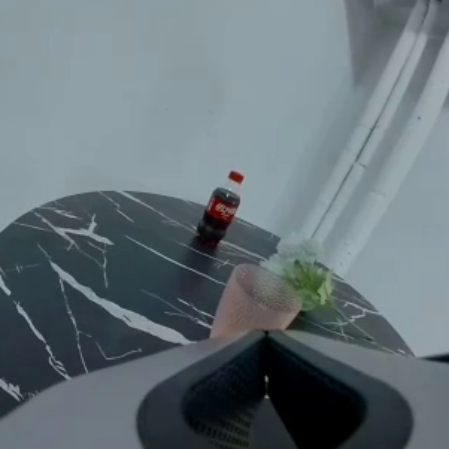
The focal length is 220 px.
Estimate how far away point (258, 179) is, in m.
1.005
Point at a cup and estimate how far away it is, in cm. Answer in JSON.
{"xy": [252, 300], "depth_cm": 19.3}
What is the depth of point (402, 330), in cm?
73.9
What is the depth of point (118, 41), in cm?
47.7
